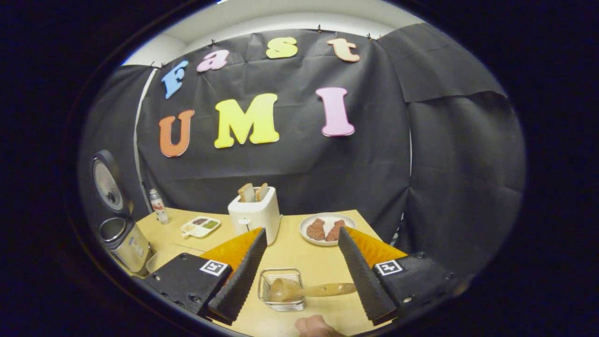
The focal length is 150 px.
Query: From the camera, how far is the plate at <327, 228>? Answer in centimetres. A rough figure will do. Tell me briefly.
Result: About 51 centimetres from the camera.
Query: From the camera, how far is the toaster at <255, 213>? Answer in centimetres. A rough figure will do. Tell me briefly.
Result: About 39 centimetres from the camera.
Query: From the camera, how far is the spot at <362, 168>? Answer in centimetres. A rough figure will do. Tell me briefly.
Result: About 72 centimetres from the camera.
